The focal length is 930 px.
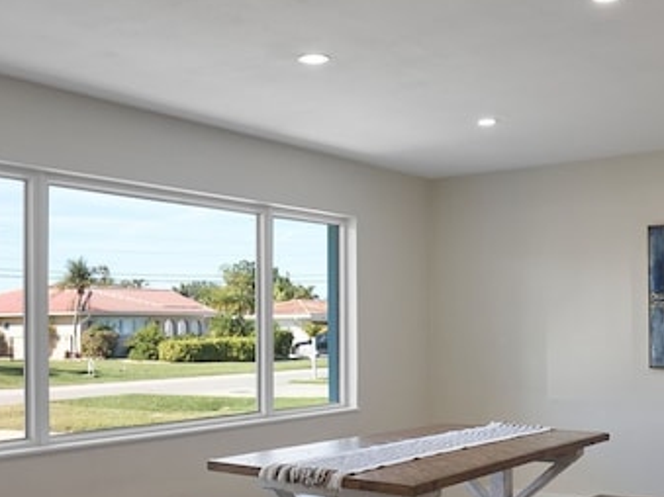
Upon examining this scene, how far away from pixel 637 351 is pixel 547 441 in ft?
6.61

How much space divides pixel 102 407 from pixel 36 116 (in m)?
1.40

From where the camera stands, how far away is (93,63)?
12.5 ft

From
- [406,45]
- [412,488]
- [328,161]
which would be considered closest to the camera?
[412,488]

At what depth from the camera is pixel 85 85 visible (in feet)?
13.6

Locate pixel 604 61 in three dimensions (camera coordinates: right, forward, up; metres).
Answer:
(1.11, 3.84, 0.76)

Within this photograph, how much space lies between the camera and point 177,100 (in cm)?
443

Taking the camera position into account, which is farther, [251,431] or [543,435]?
[251,431]

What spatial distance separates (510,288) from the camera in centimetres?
639

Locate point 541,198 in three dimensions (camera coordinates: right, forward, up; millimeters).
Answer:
(1415, 6288, 334)

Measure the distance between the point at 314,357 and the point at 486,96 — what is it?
2.17 metres

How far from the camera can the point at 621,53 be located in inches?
147

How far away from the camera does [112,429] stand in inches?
177

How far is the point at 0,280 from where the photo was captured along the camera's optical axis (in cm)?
409

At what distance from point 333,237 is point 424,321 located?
1.10 meters

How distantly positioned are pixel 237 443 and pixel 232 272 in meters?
0.96

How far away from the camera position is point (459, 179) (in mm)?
6691

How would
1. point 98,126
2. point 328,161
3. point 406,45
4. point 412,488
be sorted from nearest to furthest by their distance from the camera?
1. point 412,488
2. point 406,45
3. point 98,126
4. point 328,161

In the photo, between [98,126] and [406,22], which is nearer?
[406,22]

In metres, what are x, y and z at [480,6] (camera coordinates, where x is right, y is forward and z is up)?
(0.50, 3.20, 0.81)

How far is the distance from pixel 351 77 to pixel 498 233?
2712 millimetres

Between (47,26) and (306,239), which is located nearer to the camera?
(47,26)

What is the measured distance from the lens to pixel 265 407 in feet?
17.6
